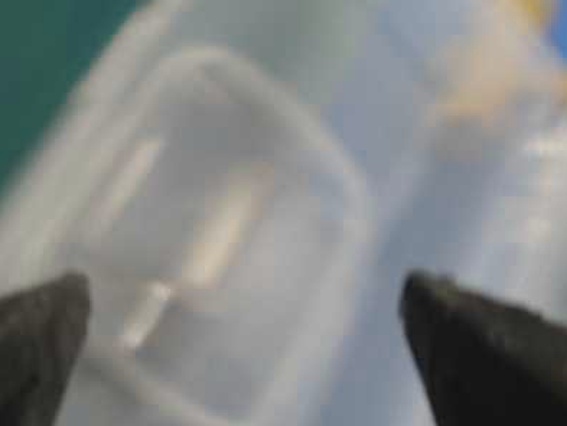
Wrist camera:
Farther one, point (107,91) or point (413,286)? Point (107,91).
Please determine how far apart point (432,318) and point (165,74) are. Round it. Roughly 27cm.
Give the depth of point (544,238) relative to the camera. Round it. Roughly 41cm.
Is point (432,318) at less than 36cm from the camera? Yes.
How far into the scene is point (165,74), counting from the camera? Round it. Roughly 40cm.
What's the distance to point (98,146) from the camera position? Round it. Roughly 37cm.
